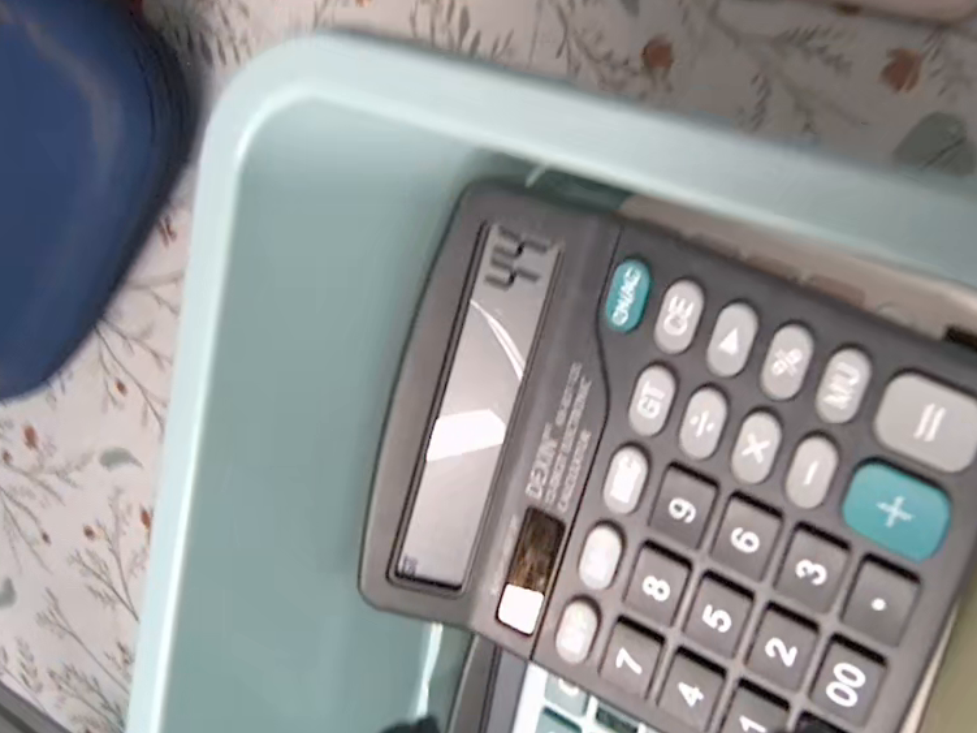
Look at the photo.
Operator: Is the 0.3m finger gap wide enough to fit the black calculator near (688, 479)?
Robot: Yes.
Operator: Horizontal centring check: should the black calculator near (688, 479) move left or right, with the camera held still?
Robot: Left.
